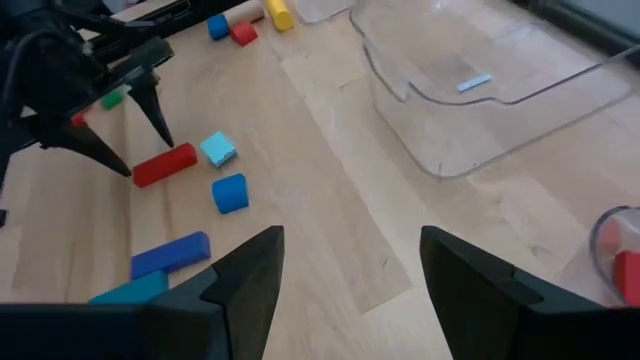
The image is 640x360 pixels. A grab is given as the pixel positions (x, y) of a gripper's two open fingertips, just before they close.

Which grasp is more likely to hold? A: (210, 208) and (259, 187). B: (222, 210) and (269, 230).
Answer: A

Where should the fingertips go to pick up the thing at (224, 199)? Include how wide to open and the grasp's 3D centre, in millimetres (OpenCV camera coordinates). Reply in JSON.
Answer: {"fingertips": [[209, 205], [258, 185]], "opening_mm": 56, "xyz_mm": [-93, 13, 341]}

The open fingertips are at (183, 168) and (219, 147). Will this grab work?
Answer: No

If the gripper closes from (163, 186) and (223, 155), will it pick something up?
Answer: No

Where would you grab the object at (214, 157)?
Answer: [[203, 166], [239, 139]]

